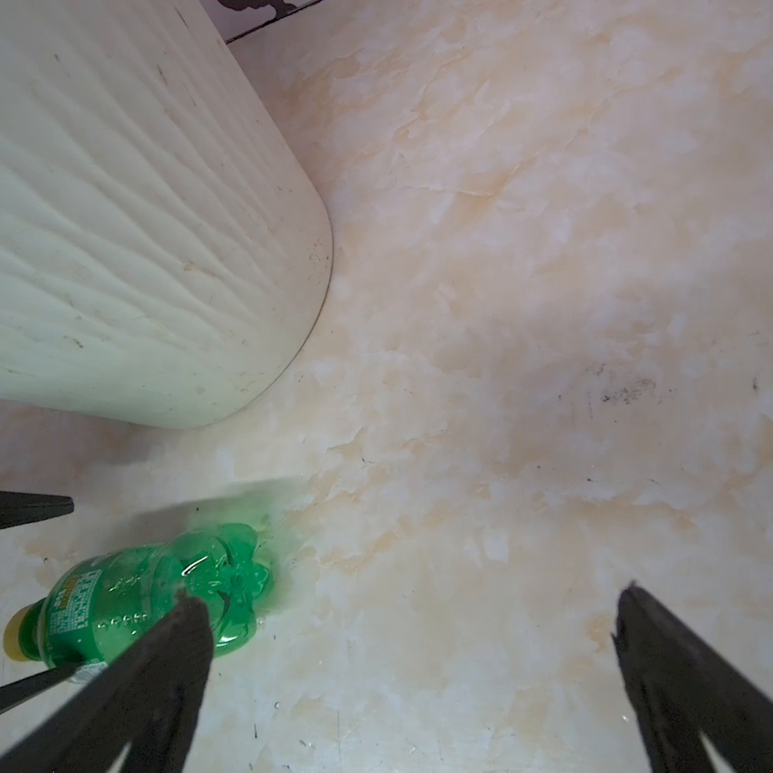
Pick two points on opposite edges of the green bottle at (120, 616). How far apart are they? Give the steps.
Physical size ≈ 14.8 cm
Edge pixels: (5, 649), (270, 574)
Size in the image = √((270 − 5)² + (649 − 574)²) = 275 px
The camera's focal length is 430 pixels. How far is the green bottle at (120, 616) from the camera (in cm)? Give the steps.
Depth = focal length × physical size ÷ size in the image = 430 × 14.8 ÷ 275 = 23.1 cm
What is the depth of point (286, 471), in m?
0.27
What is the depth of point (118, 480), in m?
0.32
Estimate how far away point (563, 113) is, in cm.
28.9
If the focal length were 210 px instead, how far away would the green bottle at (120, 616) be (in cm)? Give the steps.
Depth = focal length × physical size ÷ size in the image = 210 × 14.8 ÷ 275 = 11.3 cm
